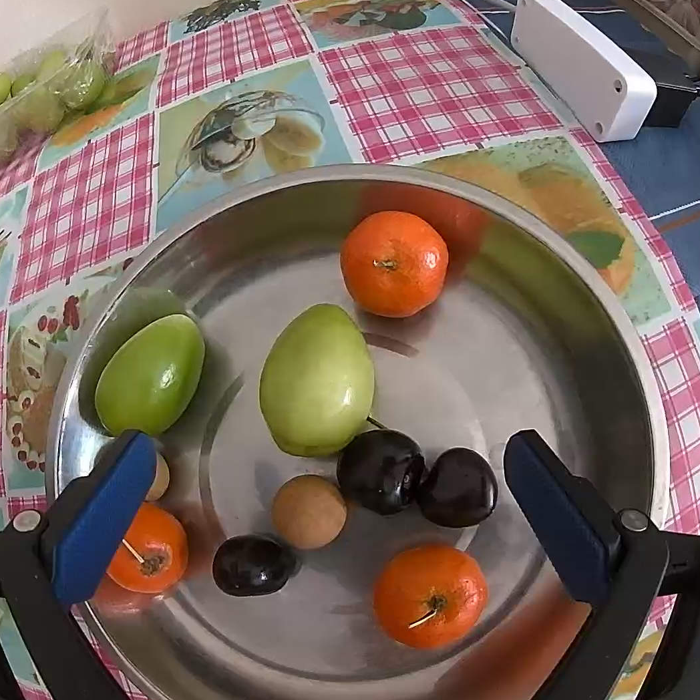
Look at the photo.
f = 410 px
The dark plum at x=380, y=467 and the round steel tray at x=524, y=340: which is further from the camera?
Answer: the round steel tray
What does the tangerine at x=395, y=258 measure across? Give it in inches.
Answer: 1.5 in
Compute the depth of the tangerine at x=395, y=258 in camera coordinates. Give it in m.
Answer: 0.139 m
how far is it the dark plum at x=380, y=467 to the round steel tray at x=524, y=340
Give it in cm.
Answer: 7.5 cm
